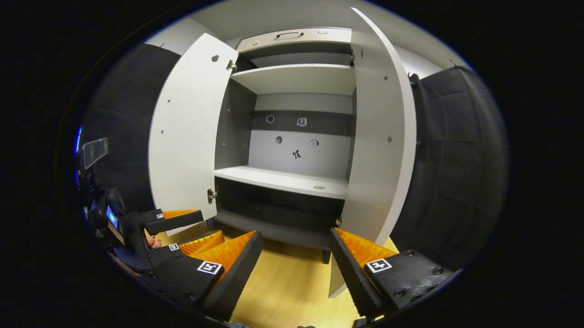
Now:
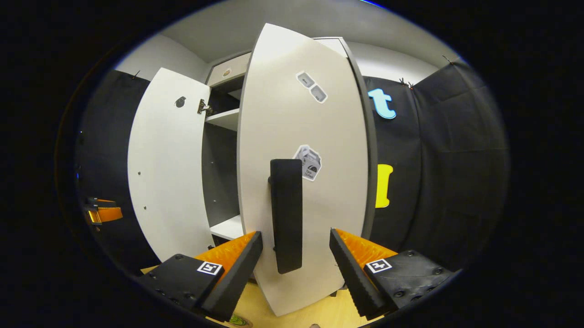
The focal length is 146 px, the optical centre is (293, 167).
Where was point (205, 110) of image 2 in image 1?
[232, 68]
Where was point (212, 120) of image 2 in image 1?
[237, 75]
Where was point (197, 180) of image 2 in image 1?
[214, 121]
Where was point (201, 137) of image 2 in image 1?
[224, 88]
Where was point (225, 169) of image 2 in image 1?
[238, 120]
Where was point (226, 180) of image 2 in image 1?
[238, 130]
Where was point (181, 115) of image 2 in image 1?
[213, 68]
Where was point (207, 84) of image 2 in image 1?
[236, 50]
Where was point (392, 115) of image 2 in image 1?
hidden
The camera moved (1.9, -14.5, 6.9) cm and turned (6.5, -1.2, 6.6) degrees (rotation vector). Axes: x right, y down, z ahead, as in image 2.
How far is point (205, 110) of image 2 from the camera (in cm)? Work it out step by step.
Match in image 1: (232, 68)
Lens distortion: too large to triangulate
Depth ~ 40.0 cm
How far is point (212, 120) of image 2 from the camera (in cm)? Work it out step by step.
Match in image 1: (237, 75)
Lens distortion: too large to triangulate
Depth ~ 41.5 cm
